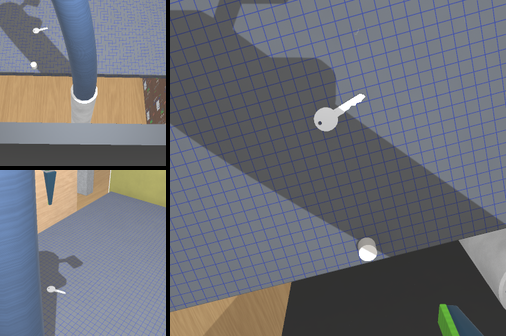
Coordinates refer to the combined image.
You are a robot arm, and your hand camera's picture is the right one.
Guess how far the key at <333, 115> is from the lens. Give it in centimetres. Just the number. 36.6
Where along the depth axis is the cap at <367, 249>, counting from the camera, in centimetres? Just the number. 39.6
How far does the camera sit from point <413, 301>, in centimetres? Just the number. 82.8
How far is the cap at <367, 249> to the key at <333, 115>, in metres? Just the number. 0.149
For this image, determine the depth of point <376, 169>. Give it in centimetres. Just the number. 38.6
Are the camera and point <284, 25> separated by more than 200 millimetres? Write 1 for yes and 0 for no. 1
